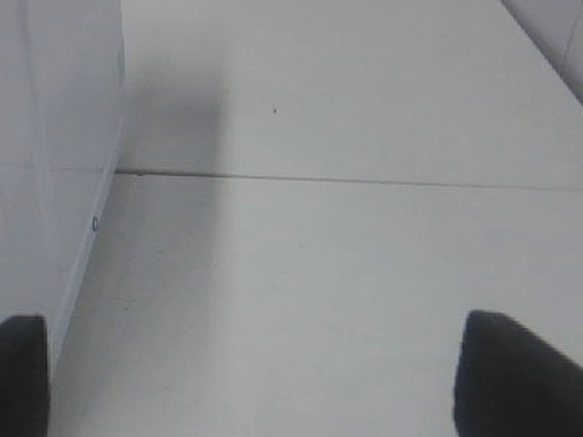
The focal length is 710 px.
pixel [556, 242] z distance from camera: 489 millimeters
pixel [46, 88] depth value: 294 millimeters
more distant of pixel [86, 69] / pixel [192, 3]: pixel [192, 3]
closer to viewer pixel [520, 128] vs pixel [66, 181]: pixel [66, 181]
